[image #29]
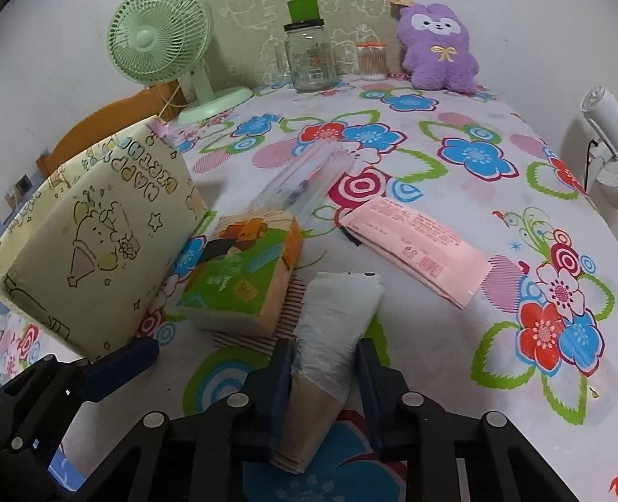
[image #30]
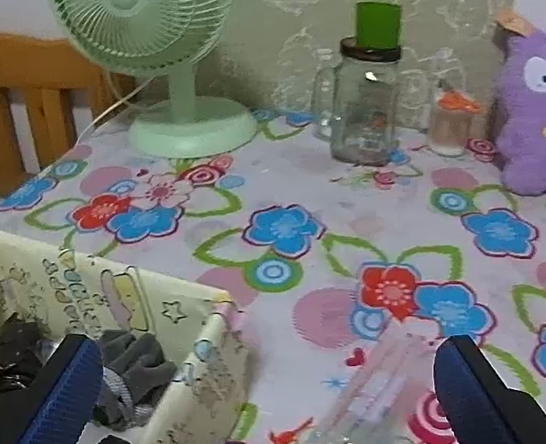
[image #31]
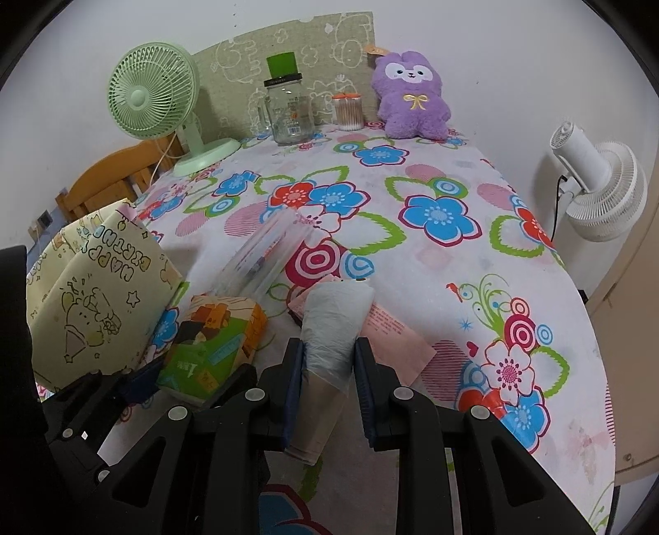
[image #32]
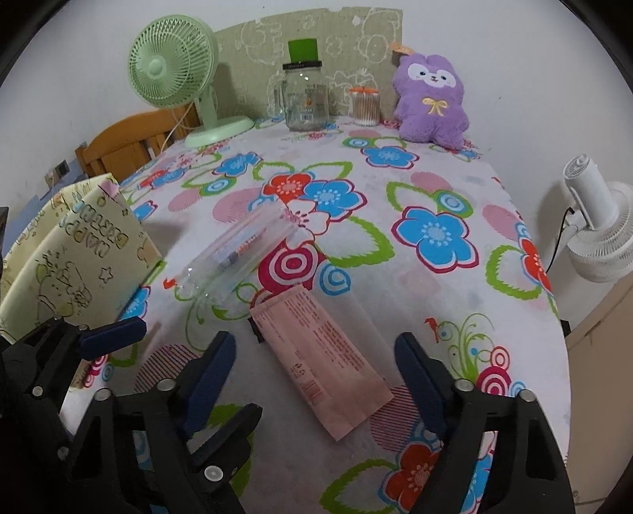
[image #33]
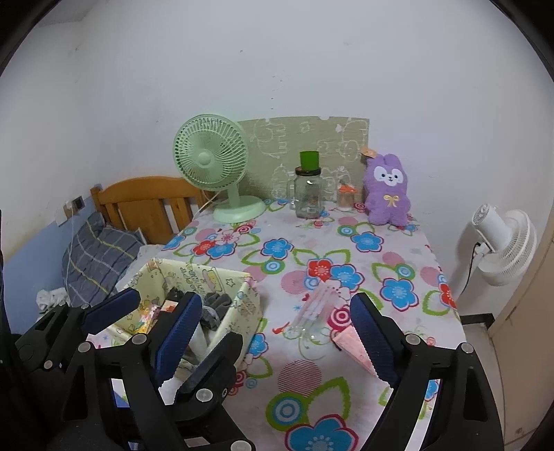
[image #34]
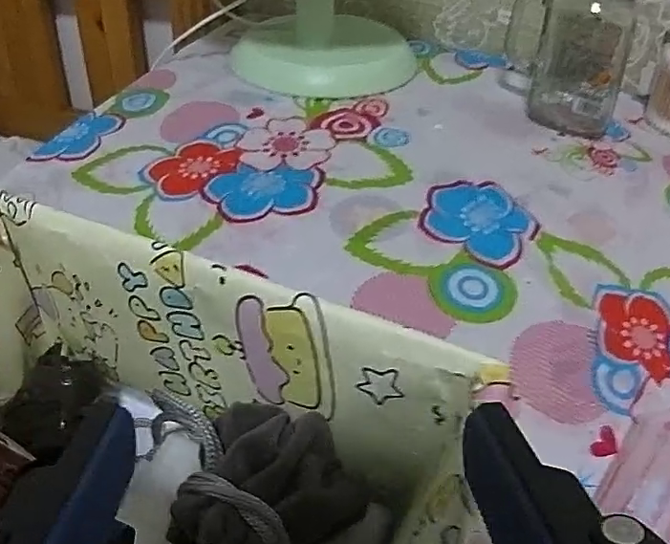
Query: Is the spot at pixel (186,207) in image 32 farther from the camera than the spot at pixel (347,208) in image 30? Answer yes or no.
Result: no
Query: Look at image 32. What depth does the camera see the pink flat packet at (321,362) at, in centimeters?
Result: 12.1cm
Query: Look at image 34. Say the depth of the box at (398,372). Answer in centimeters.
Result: 16.1cm
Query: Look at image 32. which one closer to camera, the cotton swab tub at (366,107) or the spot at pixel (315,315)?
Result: the spot at pixel (315,315)
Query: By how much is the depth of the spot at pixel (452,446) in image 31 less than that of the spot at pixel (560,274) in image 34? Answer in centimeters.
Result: 26.1cm
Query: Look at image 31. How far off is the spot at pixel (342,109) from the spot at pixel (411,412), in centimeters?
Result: 51.3cm
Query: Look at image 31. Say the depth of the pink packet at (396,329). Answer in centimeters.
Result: 14.3cm
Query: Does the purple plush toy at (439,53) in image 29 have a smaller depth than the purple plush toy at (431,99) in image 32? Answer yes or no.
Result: no
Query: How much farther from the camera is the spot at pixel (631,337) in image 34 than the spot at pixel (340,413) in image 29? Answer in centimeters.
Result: 18.5cm
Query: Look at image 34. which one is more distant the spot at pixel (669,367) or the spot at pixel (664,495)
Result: the spot at pixel (669,367)
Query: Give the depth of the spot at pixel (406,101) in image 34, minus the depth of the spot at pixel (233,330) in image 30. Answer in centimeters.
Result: 22.7cm
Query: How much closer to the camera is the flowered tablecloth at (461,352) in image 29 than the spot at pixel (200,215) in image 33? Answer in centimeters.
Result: 58.2cm
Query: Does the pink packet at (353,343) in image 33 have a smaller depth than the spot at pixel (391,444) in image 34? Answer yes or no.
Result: no
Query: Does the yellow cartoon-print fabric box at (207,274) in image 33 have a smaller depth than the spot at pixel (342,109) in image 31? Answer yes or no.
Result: yes
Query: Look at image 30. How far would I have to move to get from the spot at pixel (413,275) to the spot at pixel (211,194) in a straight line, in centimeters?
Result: 22.6cm
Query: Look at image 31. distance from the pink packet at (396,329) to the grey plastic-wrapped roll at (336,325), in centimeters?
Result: 4.4cm
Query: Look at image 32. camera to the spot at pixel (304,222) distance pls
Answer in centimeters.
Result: 21.4cm
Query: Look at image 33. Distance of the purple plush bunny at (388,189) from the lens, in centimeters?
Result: 51.2cm
